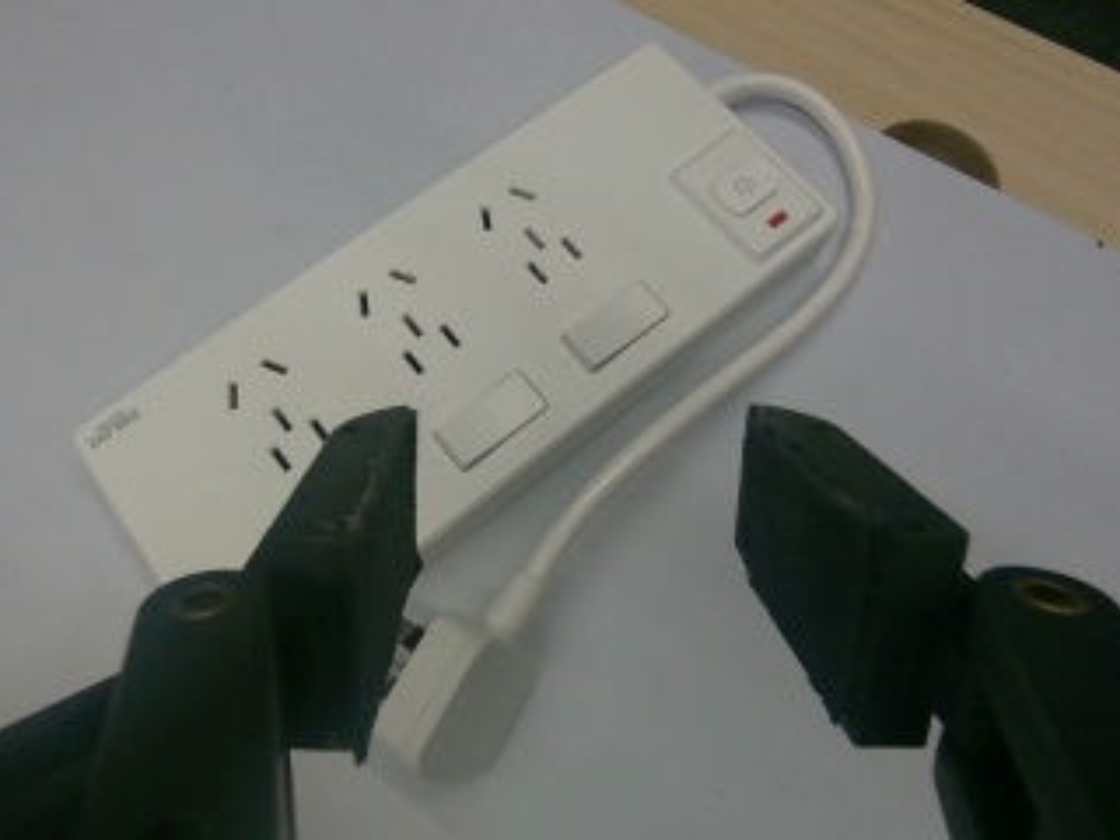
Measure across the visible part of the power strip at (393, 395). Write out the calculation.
True size ≈ 20.8 cm
Opposite edges: (152, 561), (761, 143)
Size in the image = √((761 - 152)² + (561 - 143)²) = 739 px
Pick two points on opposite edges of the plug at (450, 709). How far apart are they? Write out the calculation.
True size ≈ 3.3 cm
Opposite edges: (417, 769), (492, 634)
Size in the image = √((492 - 417)² + (769 - 634)²) = 154 px
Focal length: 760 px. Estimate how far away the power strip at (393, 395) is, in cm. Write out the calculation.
Depth = focal length · true size / size in the image = 760 · 20.8 / 739 = 21.4 cm
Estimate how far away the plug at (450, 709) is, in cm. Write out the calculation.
Depth = focal length · true size / size in the image = 760 · 3.3 / 154 = 16.3 cm
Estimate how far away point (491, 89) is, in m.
0.268
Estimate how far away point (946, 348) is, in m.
0.233
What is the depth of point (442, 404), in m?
0.206
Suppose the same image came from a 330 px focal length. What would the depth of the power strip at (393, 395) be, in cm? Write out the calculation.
Depth = focal length · true size / size in the image = 330 · 20.8 / 739 = 9.3 cm
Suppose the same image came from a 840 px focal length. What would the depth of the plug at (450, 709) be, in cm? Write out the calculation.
Depth = focal length · true size / size in the image = 840 · 3.3 / 154 = 18.0 cm
